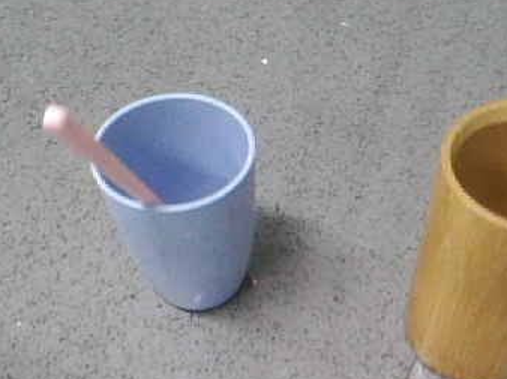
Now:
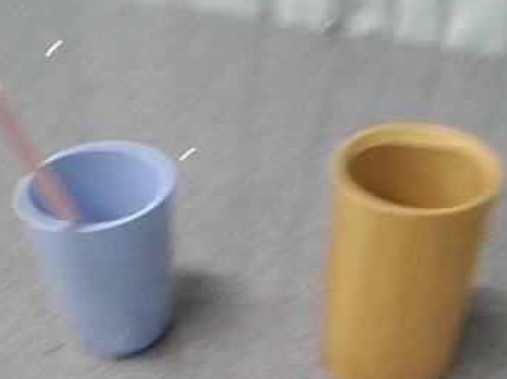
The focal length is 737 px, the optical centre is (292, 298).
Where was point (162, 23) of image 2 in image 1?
out of view
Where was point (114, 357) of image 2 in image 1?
[192, 311]
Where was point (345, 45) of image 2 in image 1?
out of view
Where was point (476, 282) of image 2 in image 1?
out of view
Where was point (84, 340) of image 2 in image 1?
[161, 292]
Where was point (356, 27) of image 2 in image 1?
out of view
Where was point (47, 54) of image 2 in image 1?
out of view
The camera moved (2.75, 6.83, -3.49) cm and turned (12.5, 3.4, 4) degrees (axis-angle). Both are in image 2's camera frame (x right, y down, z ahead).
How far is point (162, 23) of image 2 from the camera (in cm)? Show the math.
In image 1: out of view, so can't triangulate
Depth by eye ~ 79.9 cm
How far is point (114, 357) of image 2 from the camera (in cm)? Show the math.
In image 1: (192, 311)
Lens distortion: small
With the camera's turn undone = (192, 311) rotated by (-12.5, -3.4, -4) degrees = (150, 485)
Shift in y = 485 - 357 = 128 px
Pixels from centre = 485 - 298 = 187 px
Depth = (focal length * move down - pixels from centre * move ahead) / shift = (737 * 6.83 - 187 * (-3.49)) / 128 = (5033.71 - (-652.63)) / 128 = 5686.34 / 128 = 44.4 cm
